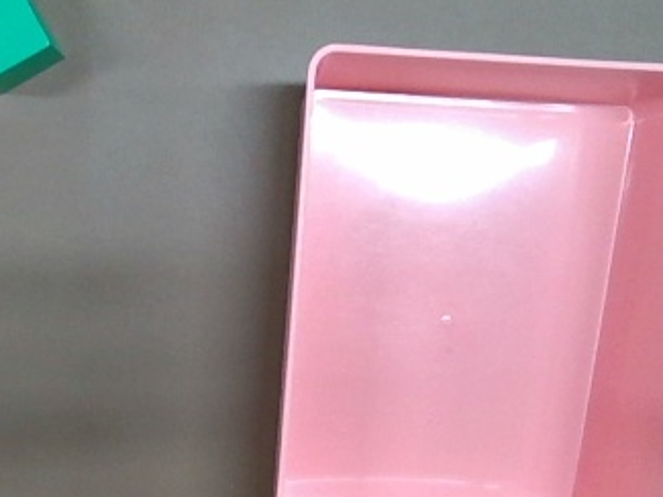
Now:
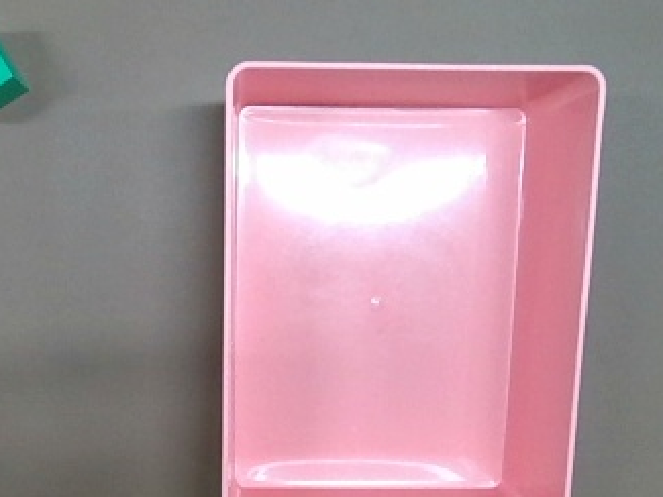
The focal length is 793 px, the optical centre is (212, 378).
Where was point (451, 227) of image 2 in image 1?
[539, 238]
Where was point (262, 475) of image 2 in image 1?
out of view
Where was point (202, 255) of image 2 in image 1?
[257, 258]
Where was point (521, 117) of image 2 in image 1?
[628, 116]
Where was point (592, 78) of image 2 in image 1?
out of view
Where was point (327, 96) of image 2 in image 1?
[415, 84]
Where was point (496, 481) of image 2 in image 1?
out of view
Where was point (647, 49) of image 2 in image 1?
out of view
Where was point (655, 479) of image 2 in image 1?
out of view
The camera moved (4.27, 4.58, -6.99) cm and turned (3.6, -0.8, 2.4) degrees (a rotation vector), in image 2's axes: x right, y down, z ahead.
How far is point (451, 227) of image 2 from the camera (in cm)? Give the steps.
In image 1: (539, 238)
Lens distortion: small
Without the rotation = (539, 238) rotated by (-3.6, 0.8, -2.4) degrees = (544, 275)
Shift in x = 544 - 451 = 93 px
Pixels from centre = 544 - 212 = 332 px
Depth = (focal length * move right - pixels from centre * move ahead) / shift = (793 * 4.27 - 332 * (-6.99)) / 93 = (3386.11 - (-2320.68)) / 93 = 5706.79 / 93 = 61.4 cm
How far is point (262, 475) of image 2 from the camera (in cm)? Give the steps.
In image 1: out of view, so can't triangulate
Depth ≈ 64.7 cm
